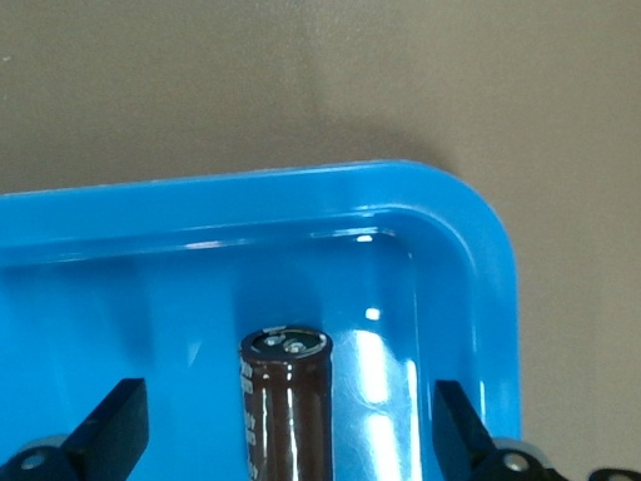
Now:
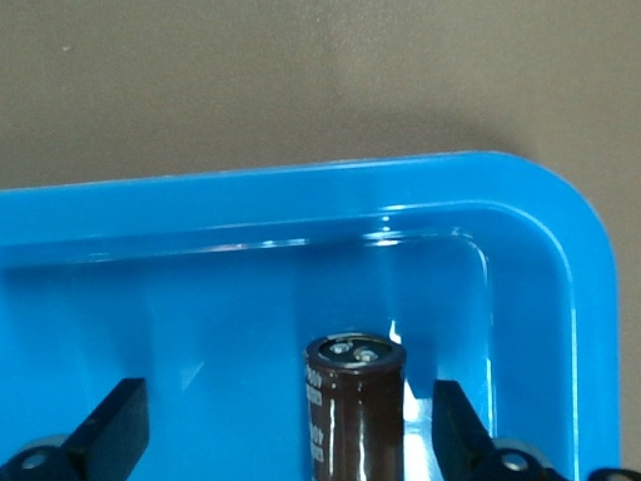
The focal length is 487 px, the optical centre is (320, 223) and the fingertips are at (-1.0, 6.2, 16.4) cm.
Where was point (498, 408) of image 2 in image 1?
[424, 393]
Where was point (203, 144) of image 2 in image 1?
[144, 151]
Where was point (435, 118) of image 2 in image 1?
[361, 125]
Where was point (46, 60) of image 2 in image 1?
out of view
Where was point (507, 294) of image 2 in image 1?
[428, 289]
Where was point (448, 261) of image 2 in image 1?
[376, 258]
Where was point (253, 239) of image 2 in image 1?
[198, 241]
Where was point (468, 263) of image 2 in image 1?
[394, 260]
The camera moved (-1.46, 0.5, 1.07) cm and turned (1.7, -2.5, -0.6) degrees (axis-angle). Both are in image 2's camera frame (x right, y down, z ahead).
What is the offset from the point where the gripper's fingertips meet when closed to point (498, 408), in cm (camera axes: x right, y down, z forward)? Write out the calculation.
In image 1: (424, 393)
Lens distortion: small
Without the rotation = (424, 393) rotated by (-1.7, 2.5, 0.6) degrees = (446, 412)
Disparity in x = 446 - 498 = -52 px
Pixels from centre = 446 - 320 = 126 px
Depth = (focal length · move right - pixels from centre · move ahead) / disparity = (487 · (-1.46) - 126 · 1.07) / (-52) = (-711.02 - 134.82) / (-52) = -845.84 / (-52) = 16.3 cm
Right of the camera = (x - centre x) · depth / focal length = (498 - 320) · 16.3 / 487 = 6.0 cm
Down from the camera = (y - centre y) · depth / focal length = (408 - 223) · 16.3 / 487 = 6.2 cm
Offset = (right, down, depth) - fingertips = (6.0, 6.2, 16.3) - (-1.0, 6.2, 16.4) = (7.0, 0.0, -0.1) cm
If I closed now, would that point be between the fingertips? no
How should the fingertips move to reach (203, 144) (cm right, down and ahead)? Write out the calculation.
In image 1: (144, 151)
Lens distortion: small
Without the rotation = (144, 151) rotated by (-1.7, 2.5, 0.6) degrees = (169, 165)
Disparity in x = 169 - 203 = -34 px
Pixels from centre = 169 - 320 = -151 px
Depth = (focal length · move right - pixels from centre · move ahead) / disparity = (487 · (-1.46) - (-151) · 1.07) / (-34) = (-711.02 - (-161.57)) / (-34) = -549.45 / (-34) = 16.2 cm
Right of the camera = (x - centre x) · depth / focal length = (203 - 320) · 16.2 / 487 = -3.9 cm
Down from the camera = (y - centre y) · depth / focal length = (144 - 223) · 16.2 / 487 = -2.6 cm
Offset = (right, down, depth) - fingertips = (-3.9, -2.6, 16.2) - (-1.0, 6.2, 16.4) = (-2.9, -8.8, -0.2) cm
If I closed now, would that point be between the fingertips? no
